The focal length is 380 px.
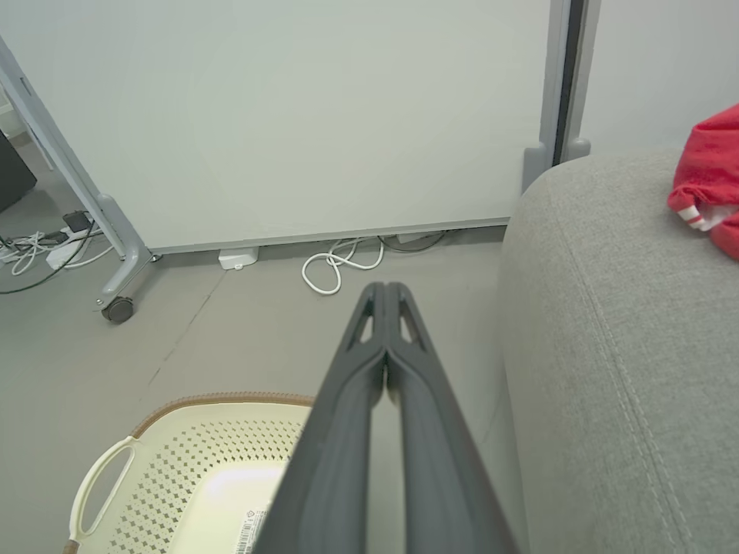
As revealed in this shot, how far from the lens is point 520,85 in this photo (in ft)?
2.069

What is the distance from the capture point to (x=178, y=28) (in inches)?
25.12

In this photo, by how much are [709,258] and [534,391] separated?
0.528 feet

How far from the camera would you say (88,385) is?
77.4 centimetres

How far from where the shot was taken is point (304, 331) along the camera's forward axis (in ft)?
2.552

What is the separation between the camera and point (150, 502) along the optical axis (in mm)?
489

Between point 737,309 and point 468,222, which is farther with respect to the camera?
point 468,222

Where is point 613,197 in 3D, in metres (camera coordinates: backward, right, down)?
(-0.326, 0.220, -0.072)

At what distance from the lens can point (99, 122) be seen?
0.775 m

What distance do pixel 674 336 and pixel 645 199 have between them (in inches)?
5.95

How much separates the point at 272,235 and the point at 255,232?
4.1 cm

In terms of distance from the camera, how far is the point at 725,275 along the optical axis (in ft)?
0.733

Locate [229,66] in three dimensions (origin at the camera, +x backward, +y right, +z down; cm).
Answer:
(-67.0, -25.1, -37.5)

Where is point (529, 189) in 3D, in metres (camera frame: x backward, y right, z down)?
(-0.439, 0.190, -0.104)

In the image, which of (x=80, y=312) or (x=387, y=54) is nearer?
(x=387, y=54)

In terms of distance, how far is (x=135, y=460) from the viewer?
0.472 m

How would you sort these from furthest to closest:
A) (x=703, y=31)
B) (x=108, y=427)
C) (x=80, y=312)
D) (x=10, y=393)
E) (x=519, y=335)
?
1. (x=80, y=312)
2. (x=10, y=393)
3. (x=108, y=427)
4. (x=703, y=31)
5. (x=519, y=335)

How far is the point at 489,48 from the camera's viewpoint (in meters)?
0.600

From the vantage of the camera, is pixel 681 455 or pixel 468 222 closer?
pixel 681 455

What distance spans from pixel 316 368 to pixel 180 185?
0.520 m

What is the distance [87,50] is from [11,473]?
0.767m

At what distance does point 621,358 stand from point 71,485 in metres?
0.805

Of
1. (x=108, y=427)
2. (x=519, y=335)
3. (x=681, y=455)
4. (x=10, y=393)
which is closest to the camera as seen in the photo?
(x=681, y=455)
